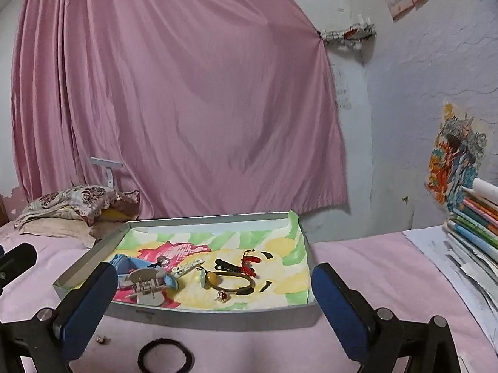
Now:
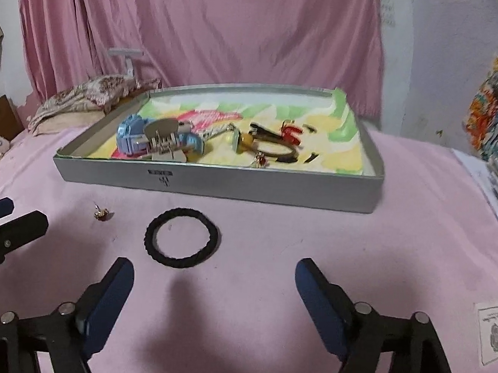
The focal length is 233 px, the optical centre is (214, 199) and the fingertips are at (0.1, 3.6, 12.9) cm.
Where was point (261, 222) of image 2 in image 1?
[225, 348]
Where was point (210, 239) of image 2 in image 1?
[187, 361]
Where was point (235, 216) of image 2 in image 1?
[205, 344]
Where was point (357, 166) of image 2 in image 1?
[304, 288]
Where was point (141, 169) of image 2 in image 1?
[130, 309]
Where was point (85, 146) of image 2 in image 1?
[78, 275]
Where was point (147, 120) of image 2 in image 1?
[130, 258]
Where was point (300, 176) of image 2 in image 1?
[251, 314]
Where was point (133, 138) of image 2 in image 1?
[120, 276]
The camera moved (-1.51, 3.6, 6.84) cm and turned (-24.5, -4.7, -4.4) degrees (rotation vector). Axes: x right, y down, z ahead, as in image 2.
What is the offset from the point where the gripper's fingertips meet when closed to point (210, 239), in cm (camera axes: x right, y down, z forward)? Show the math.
Same point in image 1: (187, 361)
Lens distortion: too large to triangulate
Depth by eye ≈ 16.2 cm
Right of the camera = (x - centre x) × depth / focal length = (210 - 214) × 16.2 / 233 = -0.3 cm
Down from the camera = (y - centre y) × depth / focal length = (239 - 199) × 16.2 / 233 = 2.8 cm
Offset = (right, down, depth) - fingertips = (-0.3, 2.8, 16.2) - (0.1, 3.6, 12.9) = (-0.4, -0.8, 3.3) cm
If I closed now, would that point be between the fingertips? no
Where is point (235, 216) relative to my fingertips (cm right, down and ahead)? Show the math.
Same point in image 1: (205, 344)
Lens distortion: too large to triangulate
Depth by eye ≈ 18.0 cm
Right of the camera = (x - centre x) × depth / focal length = (235 - 214) × 18.0 / 233 = 1.6 cm
Down from the camera = (y - centre y) × depth / focal length = (216 - 199) × 18.0 / 233 = 1.3 cm
Offset = (right, down, depth) - fingertips = (1.6, 1.3, 18.0) - (0.1, 3.6, 12.9) = (1.5, -2.3, 5.1) cm
If I closed now, would that point be between the fingertips? no
